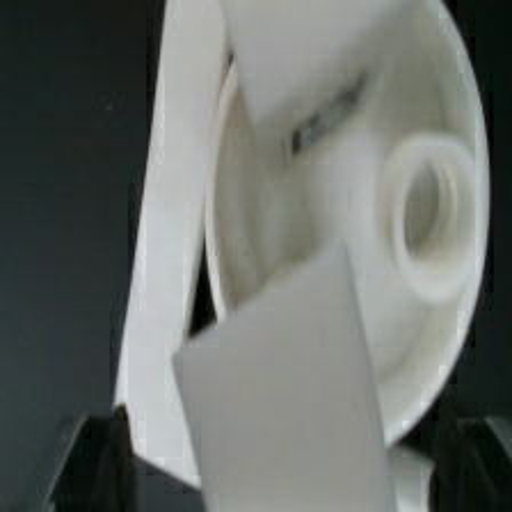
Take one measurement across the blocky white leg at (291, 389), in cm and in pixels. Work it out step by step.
Actual size: about 3.7 cm
Edges: (185, 411), (371, 374)
Apparent size = sqrt((371 - 185)^2 + (411 - 374)^2) = 190 px
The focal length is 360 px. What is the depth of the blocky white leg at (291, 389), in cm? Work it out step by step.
Distance = focal length * actual size / apparent size = 360 * 3.7 / 190 = 7.0 cm
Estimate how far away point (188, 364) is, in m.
0.07
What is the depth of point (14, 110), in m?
0.16
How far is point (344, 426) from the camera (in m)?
0.07
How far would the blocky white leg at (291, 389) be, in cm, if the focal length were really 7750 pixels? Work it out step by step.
Distance = focal length * actual size / apparent size = 7750 * 3.7 / 190 = 150.9 cm
